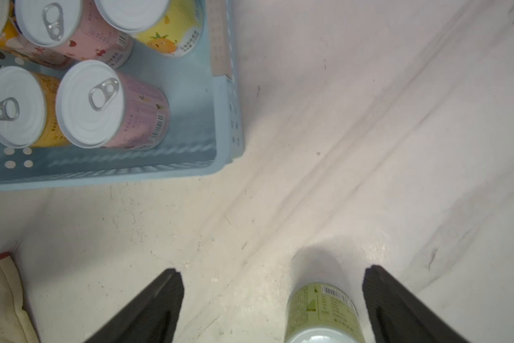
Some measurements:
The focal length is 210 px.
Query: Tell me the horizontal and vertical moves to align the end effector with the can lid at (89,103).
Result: 17.1 cm left, 4.3 cm up.
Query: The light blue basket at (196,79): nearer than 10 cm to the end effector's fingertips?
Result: No.
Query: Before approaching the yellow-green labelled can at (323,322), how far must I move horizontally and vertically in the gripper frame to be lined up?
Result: 4.1 cm right, 9.5 cm down.
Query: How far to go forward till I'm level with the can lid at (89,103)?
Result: 13.3 cm.
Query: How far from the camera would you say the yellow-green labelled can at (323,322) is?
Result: 16.7 cm.
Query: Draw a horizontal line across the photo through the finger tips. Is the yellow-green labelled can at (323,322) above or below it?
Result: Below.
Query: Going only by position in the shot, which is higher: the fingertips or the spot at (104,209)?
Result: The spot at (104,209).
